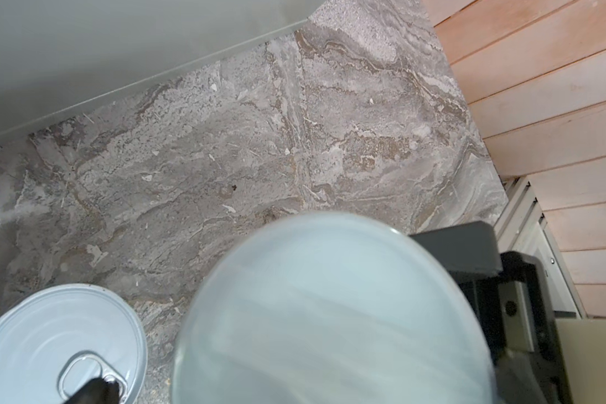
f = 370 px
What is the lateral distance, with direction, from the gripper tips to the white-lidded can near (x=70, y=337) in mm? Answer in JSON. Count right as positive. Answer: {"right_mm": -109}
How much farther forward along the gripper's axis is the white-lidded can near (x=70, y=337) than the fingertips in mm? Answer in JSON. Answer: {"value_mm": 72}
